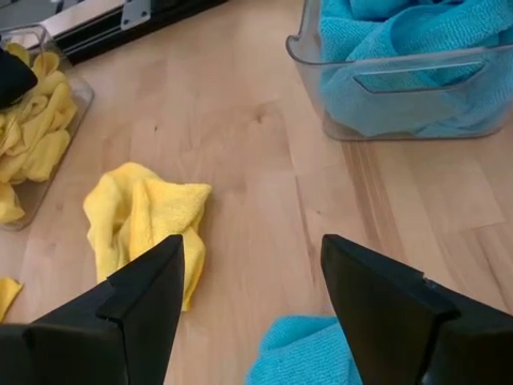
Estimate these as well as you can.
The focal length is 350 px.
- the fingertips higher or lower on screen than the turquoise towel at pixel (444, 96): lower
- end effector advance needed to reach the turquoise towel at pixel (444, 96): 0.14 meters
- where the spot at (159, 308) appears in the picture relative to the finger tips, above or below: below
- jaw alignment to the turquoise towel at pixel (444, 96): 0.14 meters right and 0.04 meters up
